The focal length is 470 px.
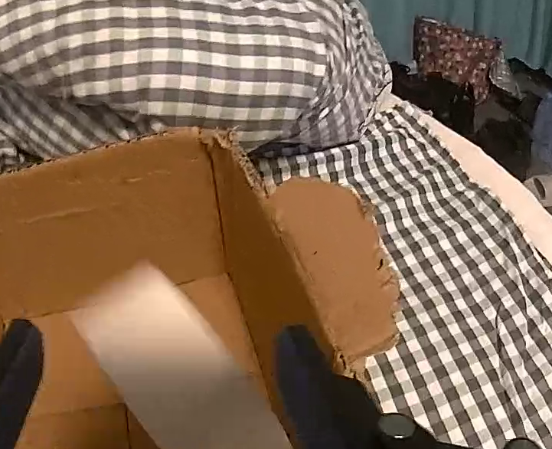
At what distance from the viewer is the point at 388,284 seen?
19.8 centimetres

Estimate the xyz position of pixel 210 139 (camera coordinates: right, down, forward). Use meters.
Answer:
(-0.043, -0.058, 0.314)

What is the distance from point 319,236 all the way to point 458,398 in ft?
0.62

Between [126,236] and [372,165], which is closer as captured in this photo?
[126,236]

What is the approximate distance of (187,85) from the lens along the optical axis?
305mm

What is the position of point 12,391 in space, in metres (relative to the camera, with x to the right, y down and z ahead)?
(-0.051, 0.035, 0.080)

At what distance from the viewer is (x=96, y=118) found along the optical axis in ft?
1.14

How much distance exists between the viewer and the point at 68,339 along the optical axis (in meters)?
0.36

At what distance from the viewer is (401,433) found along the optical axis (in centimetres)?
7.9

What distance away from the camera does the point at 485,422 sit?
0.973 ft

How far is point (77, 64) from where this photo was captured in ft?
0.97

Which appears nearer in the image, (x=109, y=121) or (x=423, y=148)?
(x=109, y=121)

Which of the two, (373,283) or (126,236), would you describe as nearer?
(373,283)

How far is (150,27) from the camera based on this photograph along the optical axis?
0.983 feet

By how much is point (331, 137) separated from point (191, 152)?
180mm

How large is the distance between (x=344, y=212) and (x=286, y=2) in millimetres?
210

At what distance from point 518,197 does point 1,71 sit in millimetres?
495

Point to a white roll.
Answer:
(183, 368)

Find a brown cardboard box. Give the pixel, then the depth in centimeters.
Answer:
(99, 200), 32.9 centimeters
